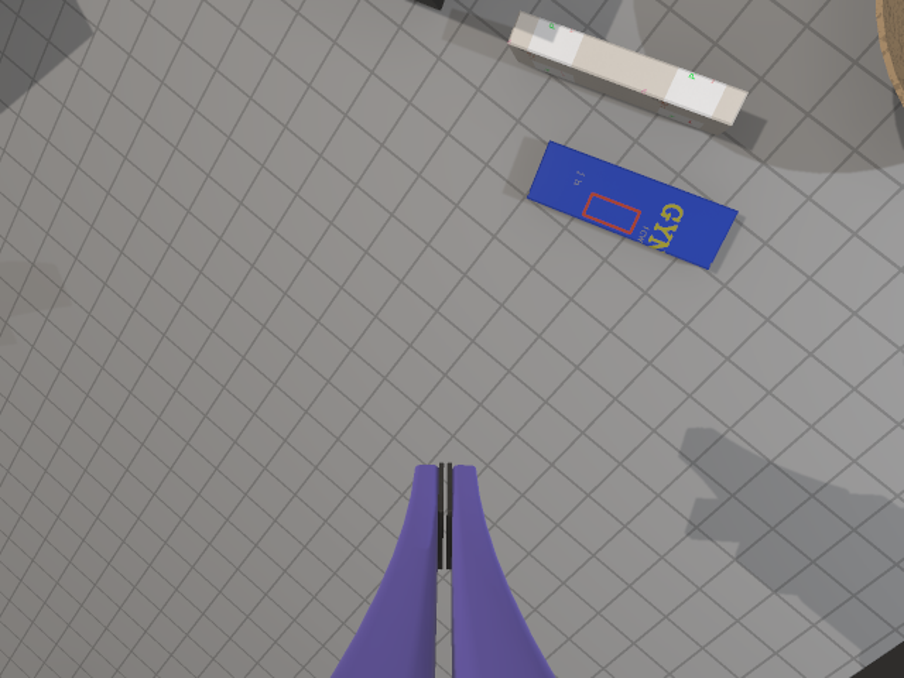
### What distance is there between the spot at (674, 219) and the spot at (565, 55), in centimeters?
about 8.2 centimetres

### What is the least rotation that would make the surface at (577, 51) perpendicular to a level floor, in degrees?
about 90 degrees

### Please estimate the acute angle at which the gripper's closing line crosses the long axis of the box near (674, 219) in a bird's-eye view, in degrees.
about 20 degrees

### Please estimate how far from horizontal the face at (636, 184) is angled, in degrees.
about 1 degree

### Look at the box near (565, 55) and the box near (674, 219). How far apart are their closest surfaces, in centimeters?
about 2.6 centimetres

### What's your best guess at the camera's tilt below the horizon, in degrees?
about 71 degrees

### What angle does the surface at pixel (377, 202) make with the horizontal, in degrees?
about 0 degrees

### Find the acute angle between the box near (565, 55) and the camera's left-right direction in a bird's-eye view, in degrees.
about 22 degrees

